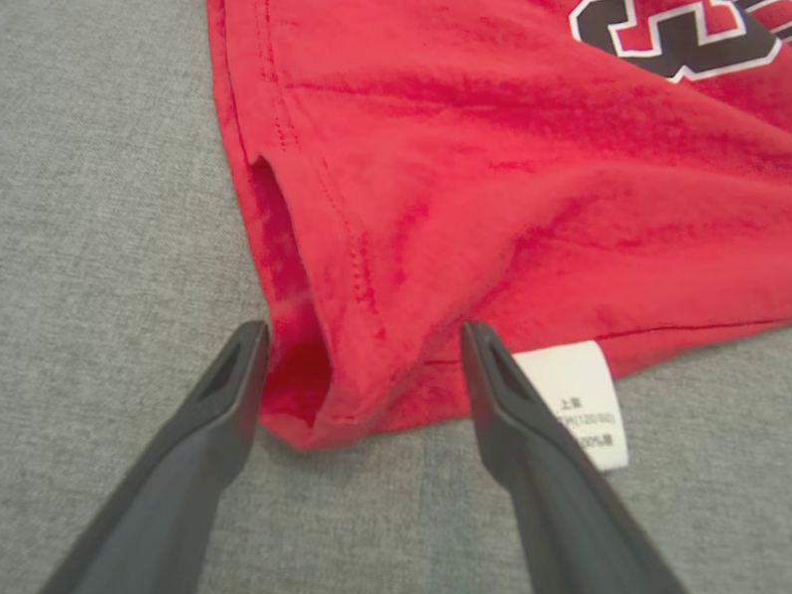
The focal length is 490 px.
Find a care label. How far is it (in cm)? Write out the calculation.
Pixel: (588, 394)
Endpoints: (552, 346), (628, 452)
Size in the image = sqrt((628 - 552)**2 + (452 - 346)**2) = 130 px
Real size ~ 3.0 cm
Distance from the camera = focal length * real size / size in the image = 490 * 3.0 / 130 = 11.3 cm
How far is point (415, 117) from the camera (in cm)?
17.0
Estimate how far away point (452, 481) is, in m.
0.111
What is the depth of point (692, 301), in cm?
13.9
